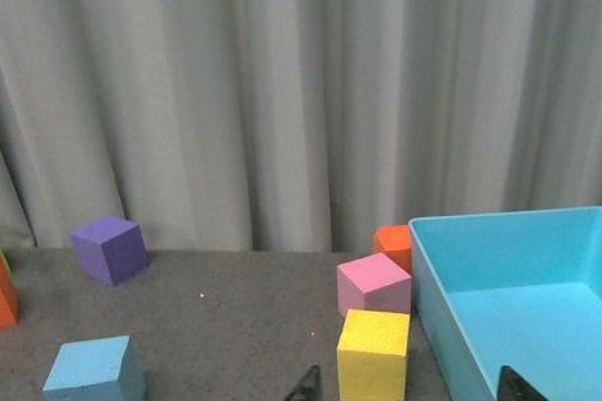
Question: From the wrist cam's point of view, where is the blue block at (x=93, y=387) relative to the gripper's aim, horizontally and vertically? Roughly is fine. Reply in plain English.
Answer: Lining the jaws up with the blue block at (x=93, y=387) requires a translation of 0.22 meters to the left and 0.22 meters down.

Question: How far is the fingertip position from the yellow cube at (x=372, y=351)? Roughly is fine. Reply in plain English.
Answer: From the fingertips, the distance to the yellow cube at (x=372, y=351) comes to 0.33 meters.

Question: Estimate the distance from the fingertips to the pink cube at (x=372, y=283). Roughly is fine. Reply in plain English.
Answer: The pink cube at (x=372, y=283) sits 0.43 meters from the gripper's fingertips.

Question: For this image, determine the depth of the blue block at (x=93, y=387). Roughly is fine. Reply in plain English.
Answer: The image puts the blue block at (x=93, y=387) at a depth of 0.41 meters.

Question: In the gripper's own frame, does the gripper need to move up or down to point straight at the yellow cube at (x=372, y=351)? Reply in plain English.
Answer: In the gripper frame, the vertical direction toward the yellow cube at (x=372, y=351) is down.

